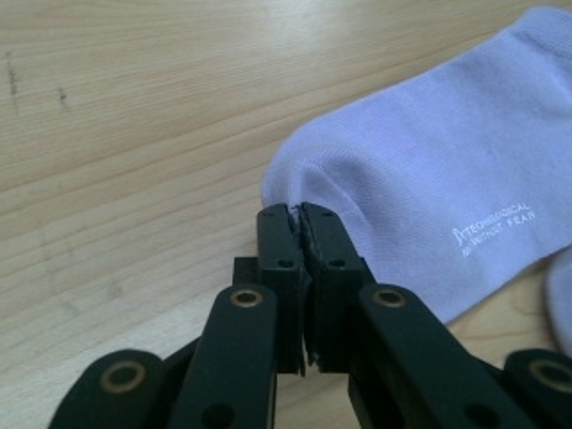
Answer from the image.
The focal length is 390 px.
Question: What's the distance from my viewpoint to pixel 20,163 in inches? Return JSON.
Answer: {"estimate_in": 6.0}

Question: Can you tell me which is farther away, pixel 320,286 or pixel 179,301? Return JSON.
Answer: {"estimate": "pixel 179,301"}

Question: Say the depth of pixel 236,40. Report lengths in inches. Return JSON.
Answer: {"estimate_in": 8.0}

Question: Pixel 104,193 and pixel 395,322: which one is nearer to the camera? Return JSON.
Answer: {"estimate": "pixel 395,322"}

